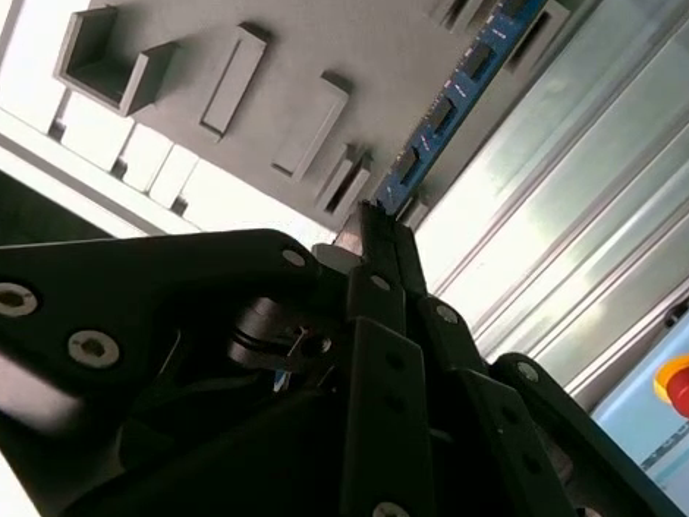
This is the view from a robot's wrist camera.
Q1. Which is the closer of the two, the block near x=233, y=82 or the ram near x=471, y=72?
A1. ram

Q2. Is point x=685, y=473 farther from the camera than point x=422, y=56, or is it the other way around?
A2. point x=685, y=473

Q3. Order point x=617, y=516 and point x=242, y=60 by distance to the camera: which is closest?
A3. point x=617, y=516

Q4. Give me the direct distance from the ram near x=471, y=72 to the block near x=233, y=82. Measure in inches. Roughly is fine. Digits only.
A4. 6

